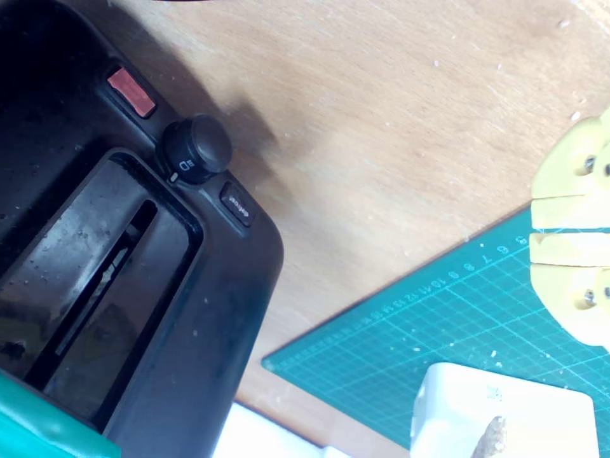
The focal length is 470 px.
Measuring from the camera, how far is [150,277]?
0.785 feet

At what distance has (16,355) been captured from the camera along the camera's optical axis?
0.587ft

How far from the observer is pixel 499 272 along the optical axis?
0.359m

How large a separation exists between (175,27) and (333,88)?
105 millimetres

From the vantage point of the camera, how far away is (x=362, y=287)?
0.420m

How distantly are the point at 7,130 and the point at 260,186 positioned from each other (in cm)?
19.0

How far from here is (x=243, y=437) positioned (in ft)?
2.151

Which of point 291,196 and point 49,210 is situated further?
point 291,196

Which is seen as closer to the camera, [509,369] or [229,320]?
[229,320]

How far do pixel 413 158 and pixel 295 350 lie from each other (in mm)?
294

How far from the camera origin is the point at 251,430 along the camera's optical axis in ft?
2.188

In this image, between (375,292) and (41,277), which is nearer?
(41,277)

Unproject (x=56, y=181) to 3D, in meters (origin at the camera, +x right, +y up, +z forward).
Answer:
(-0.114, 0.022, 0.210)

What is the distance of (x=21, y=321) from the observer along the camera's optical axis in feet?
0.600

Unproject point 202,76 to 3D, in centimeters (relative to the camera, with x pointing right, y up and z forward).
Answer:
(-6.7, 10.1, 30.9)

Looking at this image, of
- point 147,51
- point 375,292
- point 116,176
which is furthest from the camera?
point 375,292

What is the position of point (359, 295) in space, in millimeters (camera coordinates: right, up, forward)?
(50, -60, 429)

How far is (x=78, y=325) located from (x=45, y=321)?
14mm

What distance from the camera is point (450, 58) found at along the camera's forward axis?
0.262m

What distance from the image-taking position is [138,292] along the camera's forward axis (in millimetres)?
231

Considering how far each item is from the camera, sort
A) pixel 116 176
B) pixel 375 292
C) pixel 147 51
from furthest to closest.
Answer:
1. pixel 375 292
2. pixel 147 51
3. pixel 116 176

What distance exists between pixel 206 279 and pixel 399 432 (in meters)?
0.445

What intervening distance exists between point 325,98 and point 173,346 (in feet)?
0.570
